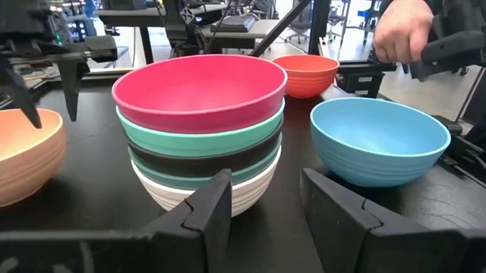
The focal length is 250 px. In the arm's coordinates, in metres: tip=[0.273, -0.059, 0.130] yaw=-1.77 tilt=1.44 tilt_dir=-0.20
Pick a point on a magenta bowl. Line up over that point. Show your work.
Magenta bowl: pixel (199, 90)
Spot straight below the gripper: below the image
Error right in the image ≈ -0.064 m
Error up in the image ≈ 0.190 m
Image right, in the arm's axes = (cos(yaw), sin(yaw)) = (cos(-1.77), sin(-1.77)) = (-0.198, -0.980)
Image up, in the arm's axes = (-sin(yaw), cos(yaw)) = (0.980, -0.198)
Move = error right * image right + error up * image up = -0.064 * (-0.198, -0.980) + 0.190 * (0.980, -0.198) = (0.199, 0.025) m
New position = tip + move = (0.273, -0.059) + (0.199, 0.025) = (0.472, -0.034) m
Distance to move = sqrt(0.199^2 + 0.025^2) = 0.201 m
Already lined up (within 0.02 m)? 0.201 >= 0.02, so no
